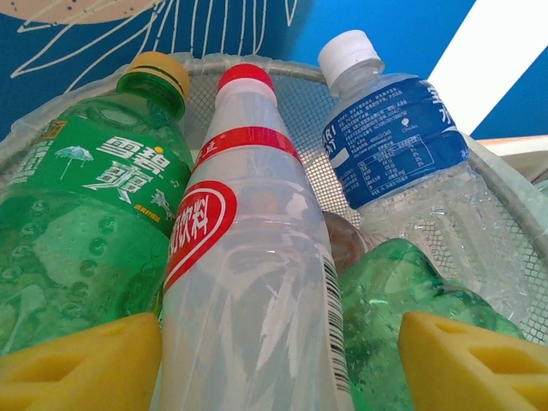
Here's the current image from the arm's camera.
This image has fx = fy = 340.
How much further along its pointing direction must the tool tip go to reach the level of the red cap @ 244,70? Reply in plain English.
I'd say 8.0 centimetres.
How far should I advance the hand so its fingertips are level with the blue label @ 396,136? Reply in plain English.
About 8.0 centimetres, forward only.
Tell me the sideways distance I'd have to cover to line up with the blue label @ 396,136. Reply in plain English.
Should be 5.3 centimetres to the right.
To get the tool pointing straight at the red cap @ 244,70, which way do I go and by how much? Reply in plain English.
You'd go 1.5 centimetres to the left and 6.2 centimetres up.
If the end effector wanted to touch the bottle @ 248,293, how should it shift along each of its own axes? Reply in plain English.
The bottle @ 248,293 is 0.7 centimetres to the left, 2.0 centimetres up and 0.8 centimetres back.
Would you say the end effector should go up or down, in its camera view, to point directly at the blue label @ 396,136? Reply in plain English.
Up, in the image.
